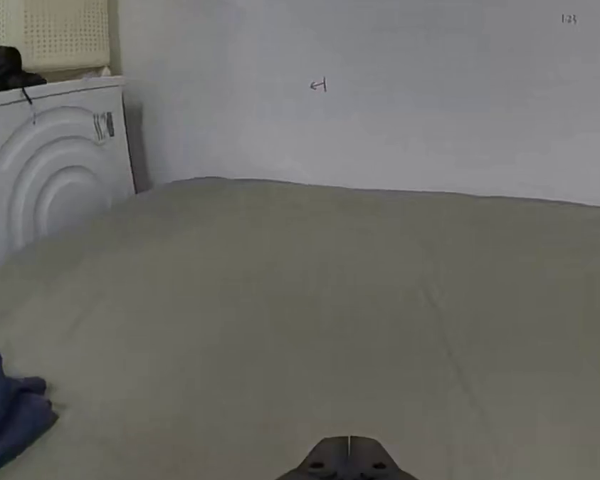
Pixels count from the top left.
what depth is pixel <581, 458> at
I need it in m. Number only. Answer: 0.215
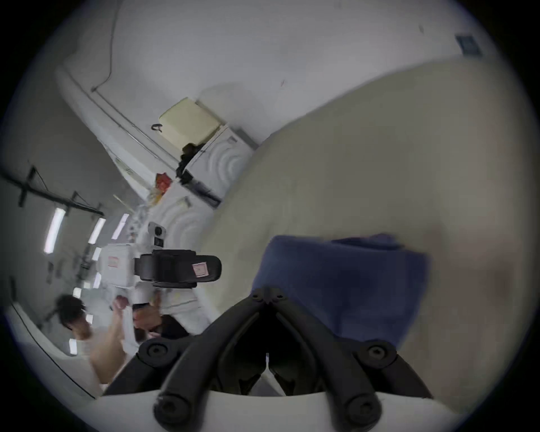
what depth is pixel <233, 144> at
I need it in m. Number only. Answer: 1.224
